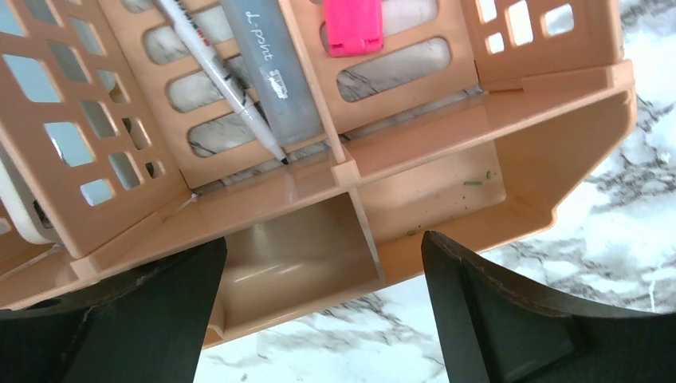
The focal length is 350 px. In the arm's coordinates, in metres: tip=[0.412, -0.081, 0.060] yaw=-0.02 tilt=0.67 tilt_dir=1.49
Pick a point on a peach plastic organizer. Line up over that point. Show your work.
Peach plastic organizer: at (468, 173)
Going straight down, the gripper lands at: (323, 215)
Error right in the image ≈ 0.079 m
Error up in the image ≈ 0.023 m
Image right, in the arm's axes = (cos(yaw), sin(yaw)) = (cos(-0.02), sin(-0.02)) = (1.000, -0.020)
Image up, in the arm's axes = (-sin(yaw), cos(yaw)) = (0.020, 1.000)
Move = error right × image right + error up × image up = 0.079 × (1.000, -0.020) + 0.023 × (0.020, 1.000) = (0.079, 0.021) m
Target = tip + move = (0.412, -0.081) + (0.079, 0.021) = (0.491, -0.060) m
Length of the move = √(0.079² + 0.021²) = 0.082 m
Lined up before moving (within 0.02 m)? 0.082 ≥ 0.02, so no
